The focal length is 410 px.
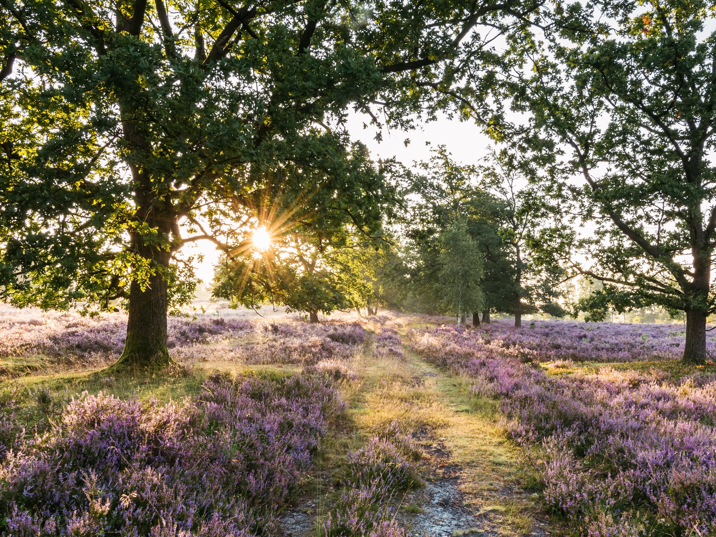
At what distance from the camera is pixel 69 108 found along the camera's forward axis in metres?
7.66

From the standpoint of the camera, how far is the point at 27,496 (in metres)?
3.71

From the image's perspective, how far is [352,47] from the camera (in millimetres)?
7892

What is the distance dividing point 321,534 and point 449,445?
3.76 meters

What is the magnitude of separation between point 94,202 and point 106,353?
967 centimetres

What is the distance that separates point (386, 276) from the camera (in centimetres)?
4042

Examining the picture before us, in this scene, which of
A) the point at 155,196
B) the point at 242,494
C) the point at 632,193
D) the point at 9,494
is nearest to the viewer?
the point at 9,494

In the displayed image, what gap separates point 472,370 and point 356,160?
8266 millimetres

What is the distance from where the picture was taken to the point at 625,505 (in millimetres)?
4530

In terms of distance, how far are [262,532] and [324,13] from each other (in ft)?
27.7

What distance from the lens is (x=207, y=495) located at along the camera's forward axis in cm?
414

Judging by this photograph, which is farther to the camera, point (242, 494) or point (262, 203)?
point (262, 203)

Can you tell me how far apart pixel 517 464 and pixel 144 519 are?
16.8 feet

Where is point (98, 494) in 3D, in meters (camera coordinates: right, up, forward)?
(-2.27, -2.02, 3.70)

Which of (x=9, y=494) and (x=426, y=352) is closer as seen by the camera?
(x=9, y=494)

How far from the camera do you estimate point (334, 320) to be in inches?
1348

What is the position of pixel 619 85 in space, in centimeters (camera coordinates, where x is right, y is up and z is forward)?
(802, 551, 1240)

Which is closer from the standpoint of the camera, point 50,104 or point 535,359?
point 50,104

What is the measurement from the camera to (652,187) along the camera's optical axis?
13015 mm

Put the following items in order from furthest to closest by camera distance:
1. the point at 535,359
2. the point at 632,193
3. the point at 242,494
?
the point at 535,359
the point at 632,193
the point at 242,494

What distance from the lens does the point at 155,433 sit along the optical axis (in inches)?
208

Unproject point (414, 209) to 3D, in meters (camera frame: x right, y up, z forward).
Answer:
(1.55, 1.50, 10.88)

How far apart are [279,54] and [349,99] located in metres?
1.37
